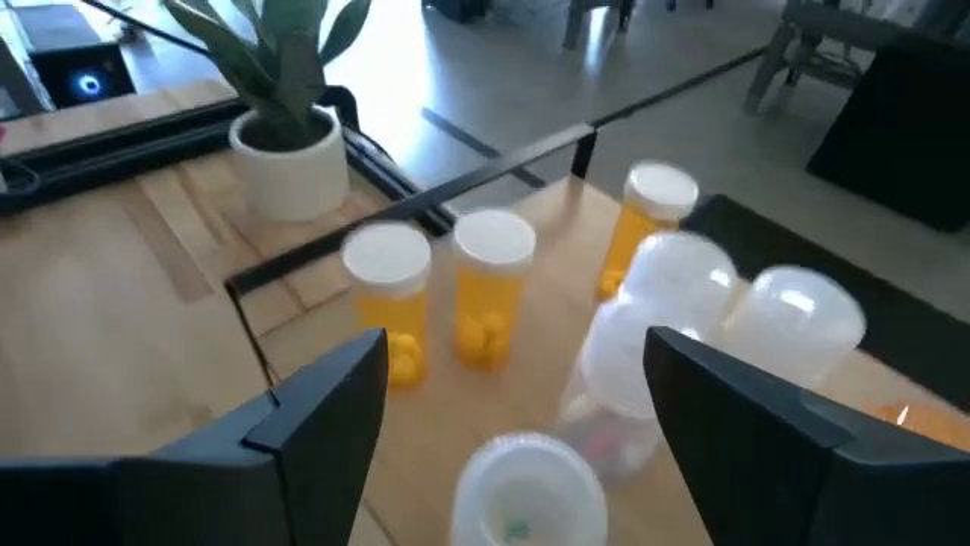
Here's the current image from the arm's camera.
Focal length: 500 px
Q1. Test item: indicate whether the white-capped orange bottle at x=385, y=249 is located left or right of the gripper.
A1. I'd say left.

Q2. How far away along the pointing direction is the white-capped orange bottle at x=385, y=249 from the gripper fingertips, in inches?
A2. Something like 1.8in.

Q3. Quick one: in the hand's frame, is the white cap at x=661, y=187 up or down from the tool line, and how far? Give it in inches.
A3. The TCP, moving up or down in the gripper's own frame to center on the white cap at x=661, y=187, needs to go 0.8in up.

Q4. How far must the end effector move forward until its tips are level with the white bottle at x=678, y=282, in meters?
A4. 0.048m in the pointing direction.

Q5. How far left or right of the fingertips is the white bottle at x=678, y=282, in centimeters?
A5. Just about 5.0cm to the right.

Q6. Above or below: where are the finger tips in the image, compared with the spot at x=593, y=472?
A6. In the image, the finger tips are above the spot at x=593, y=472.

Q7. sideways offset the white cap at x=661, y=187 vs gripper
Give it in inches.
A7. Roughly 2.2in to the right for the white cap at x=661, y=187.

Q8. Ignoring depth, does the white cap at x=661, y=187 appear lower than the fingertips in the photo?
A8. No.

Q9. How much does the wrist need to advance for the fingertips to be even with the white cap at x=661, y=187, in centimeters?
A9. 9.1cm ahead.

